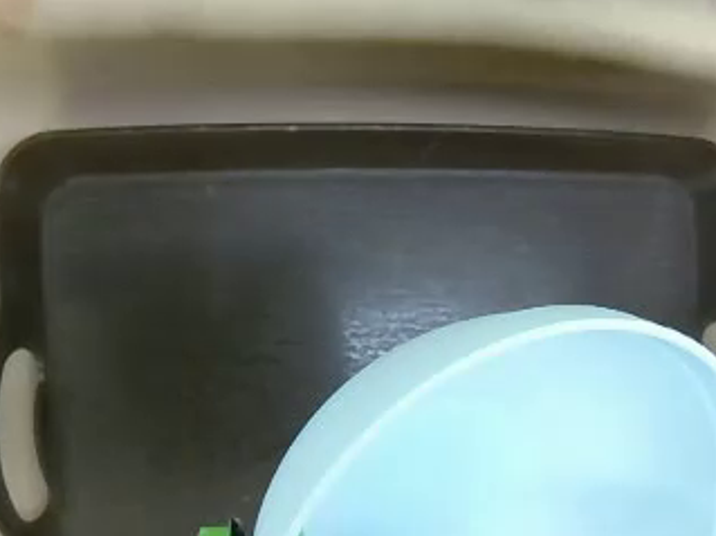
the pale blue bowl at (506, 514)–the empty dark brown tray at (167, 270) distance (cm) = 26.3
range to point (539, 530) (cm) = 16.8
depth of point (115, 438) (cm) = 38.5
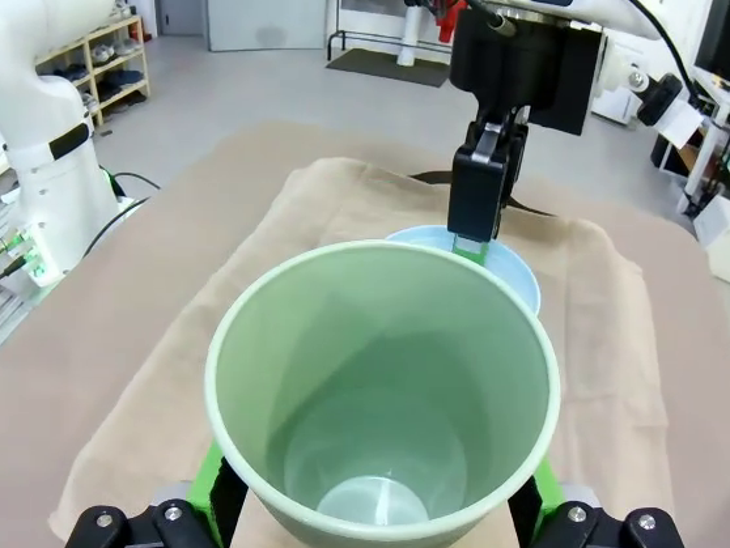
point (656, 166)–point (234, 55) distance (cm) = 326.5
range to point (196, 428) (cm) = 25.8
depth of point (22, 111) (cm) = 39.9
